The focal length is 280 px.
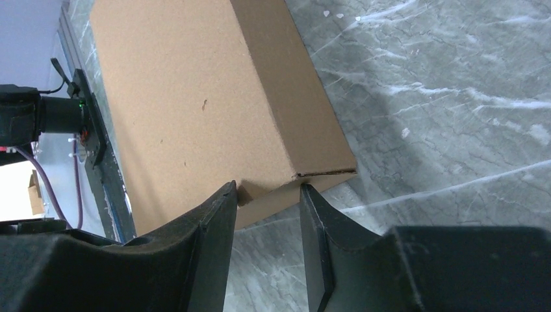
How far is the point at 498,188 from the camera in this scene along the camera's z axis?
0.127 metres

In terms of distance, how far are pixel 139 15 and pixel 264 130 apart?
168 mm

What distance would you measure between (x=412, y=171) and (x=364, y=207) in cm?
3.6

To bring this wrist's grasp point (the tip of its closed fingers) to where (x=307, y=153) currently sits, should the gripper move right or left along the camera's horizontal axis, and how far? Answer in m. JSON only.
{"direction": "right", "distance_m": 0.019}

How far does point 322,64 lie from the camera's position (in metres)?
0.186

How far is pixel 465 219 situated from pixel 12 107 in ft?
1.836

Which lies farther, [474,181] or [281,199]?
[281,199]

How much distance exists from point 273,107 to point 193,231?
0.076m

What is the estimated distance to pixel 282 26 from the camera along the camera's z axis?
18.5 centimetres

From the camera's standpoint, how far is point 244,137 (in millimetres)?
147

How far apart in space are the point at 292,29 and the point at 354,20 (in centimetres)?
4.4

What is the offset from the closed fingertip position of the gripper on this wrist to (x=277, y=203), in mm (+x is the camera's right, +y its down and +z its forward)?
(4, 12, 27)

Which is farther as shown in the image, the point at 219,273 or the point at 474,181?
the point at 474,181

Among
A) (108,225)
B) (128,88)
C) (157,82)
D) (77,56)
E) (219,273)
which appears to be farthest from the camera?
(77,56)

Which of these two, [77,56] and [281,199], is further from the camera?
[77,56]

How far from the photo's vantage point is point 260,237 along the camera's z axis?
23.0 cm

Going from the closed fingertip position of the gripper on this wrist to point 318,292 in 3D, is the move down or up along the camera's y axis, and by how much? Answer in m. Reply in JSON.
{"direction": "down", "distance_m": 0.020}

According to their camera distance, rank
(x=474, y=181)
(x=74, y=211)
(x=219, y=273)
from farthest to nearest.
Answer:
(x=74, y=211) → (x=474, y=181) → (x=219, y=273)

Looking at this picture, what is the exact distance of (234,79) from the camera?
15.2 centimetres

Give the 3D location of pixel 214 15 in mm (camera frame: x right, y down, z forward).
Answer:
(-39, -82, 165)

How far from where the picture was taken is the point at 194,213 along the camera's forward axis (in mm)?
99

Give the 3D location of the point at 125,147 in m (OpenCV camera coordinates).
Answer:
(-0.133, -0.006, 0.241)

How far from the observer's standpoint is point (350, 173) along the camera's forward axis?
6.47 inches

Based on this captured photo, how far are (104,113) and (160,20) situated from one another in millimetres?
336

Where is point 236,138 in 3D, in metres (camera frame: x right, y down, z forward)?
(-0.023, -0.009, 0.151)

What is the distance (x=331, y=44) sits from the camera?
181 mm

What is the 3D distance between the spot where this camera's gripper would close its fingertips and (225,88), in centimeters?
6.1
